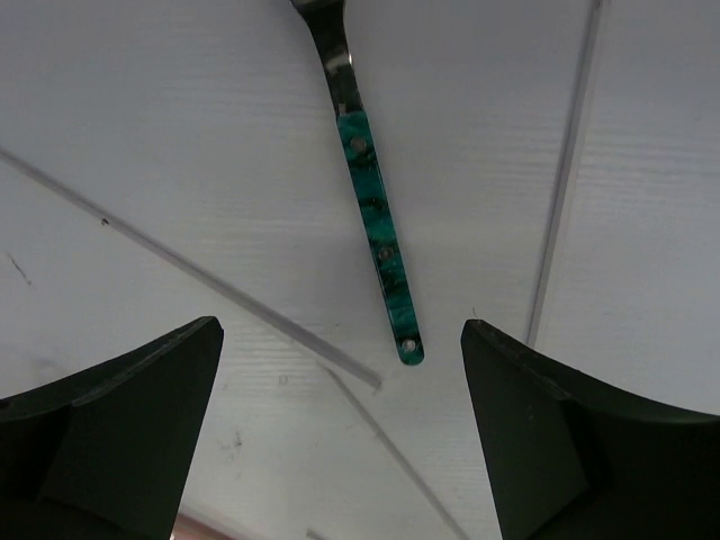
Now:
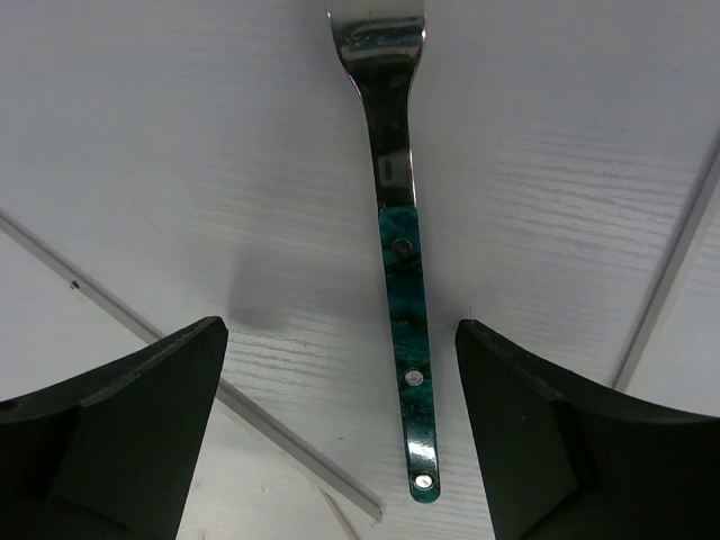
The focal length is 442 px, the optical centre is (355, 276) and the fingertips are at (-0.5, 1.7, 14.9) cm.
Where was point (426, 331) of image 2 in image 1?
[390, 215]
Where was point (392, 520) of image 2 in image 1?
[389, 392]
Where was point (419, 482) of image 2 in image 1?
[405, 346]
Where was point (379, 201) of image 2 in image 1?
[336, 109]
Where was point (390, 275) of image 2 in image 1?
[353, 168]
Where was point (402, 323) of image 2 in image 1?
[369, 208]
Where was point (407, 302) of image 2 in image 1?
[370, 189]
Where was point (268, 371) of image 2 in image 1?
[269, 275]
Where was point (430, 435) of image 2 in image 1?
[407, 303]
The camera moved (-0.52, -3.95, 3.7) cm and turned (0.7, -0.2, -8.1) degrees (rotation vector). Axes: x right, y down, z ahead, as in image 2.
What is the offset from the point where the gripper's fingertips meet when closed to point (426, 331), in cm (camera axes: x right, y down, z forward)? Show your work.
Match in image 1: (390, 215)
Lens distortion: small
Without the rotation = (390, 215) rotated by (-0.7, 0.2, 8.1) degrees = (399, 226)
Shift in y = 226 - 331 = -105 px
Pixels from centre = 226 - 276 = -50 px
Depth = (focal length · move down - pixels from centre · move ahead) / shift = (442 · (-3.95) - (-50) · 3.7) / (-105) = (-1745.9 - (-185)) / (-105) = -1560.9 / (-105) = 14.9 cm
Right of the camera = (x - centre x) · depth / focal length = (426 - 355) · 14.9 / 442 = 2.4 cm
Down from the camera = (y - centre y) · depth / focal length = (331 - 276) · 14.9 / 442 = 1.9 cm
From the fingertips = (right, down, depth) - fingertips = (2.4, 1.9, 14.9) - (-0.5, 1.7, 14.9) = (2.9, 0.2, 0.0) cm
Between the fingers? maybe
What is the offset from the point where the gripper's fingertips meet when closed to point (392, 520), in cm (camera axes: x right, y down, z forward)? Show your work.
Match in image 1: (389, 392)
Lens distortion: small
Without the rotation = (389, 392) rotated by (-0.7, 0.2, 8.1) degrees = (374, 402)
Shift in y = 402 - 520 = -118 px
Pixels from centre = 402 - 276 = 126 px
Depth = (focal length · move down - pixels from centre · move ahead) / shift = (442 · (-3.95) - 126 · 3.7) / (-118) = (-1745.9 - 466.2) / (-118) = -2212.1 / (-118) = 18.7 cm
Right of the camera = (x - centre x) · depth / focal length = (392 - 355) · 18.7 / 442 = 1.6 cm
Down from the camera = (y - centre y) · depth / focal length = (520 - 276) · 18.7 / 442 = 10.3 cm
From the fingertips = (right, down, depth) - fingertips = (1.6, 10.3, 18.7) - (-0.5, 1.7, 14.9) = (2.1, 8.6, 3.8) cm
Between the fingers? no
